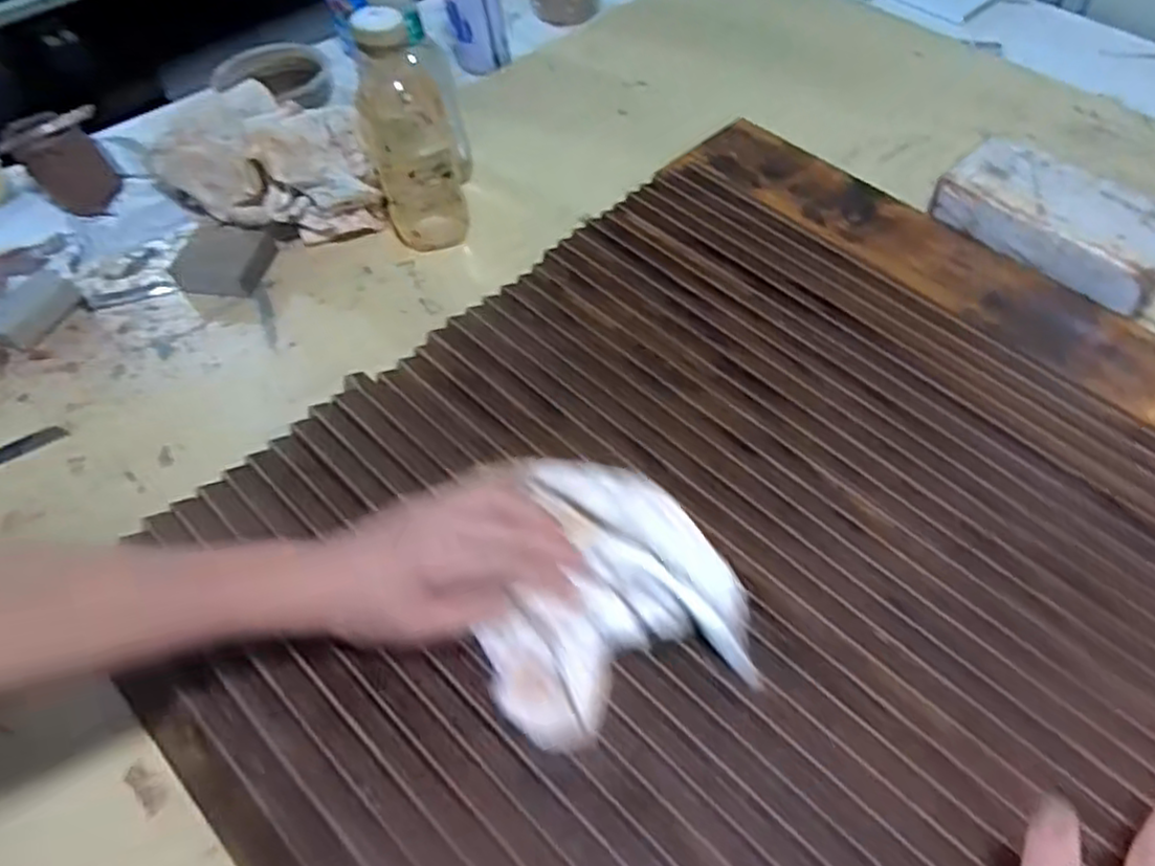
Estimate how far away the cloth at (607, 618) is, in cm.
45.7
